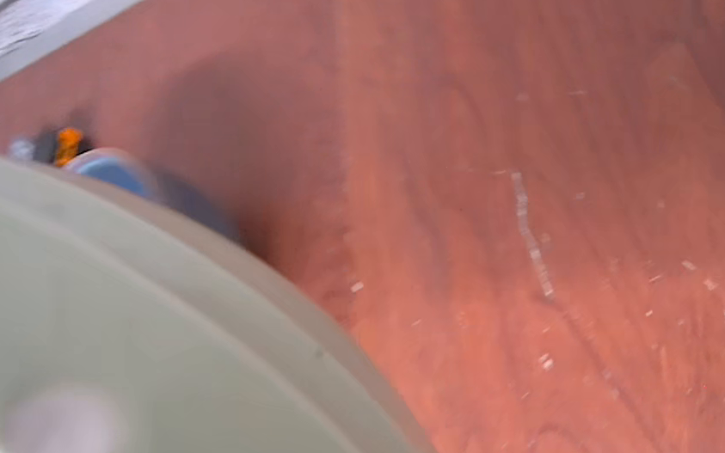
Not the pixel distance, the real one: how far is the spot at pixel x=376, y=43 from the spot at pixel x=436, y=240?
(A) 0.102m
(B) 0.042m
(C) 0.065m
A
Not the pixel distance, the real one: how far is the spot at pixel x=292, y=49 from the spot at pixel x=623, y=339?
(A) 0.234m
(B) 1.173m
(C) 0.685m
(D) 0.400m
A
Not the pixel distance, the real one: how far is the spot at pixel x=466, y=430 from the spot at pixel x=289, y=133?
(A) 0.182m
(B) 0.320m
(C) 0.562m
A
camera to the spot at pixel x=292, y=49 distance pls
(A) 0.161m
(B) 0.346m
B
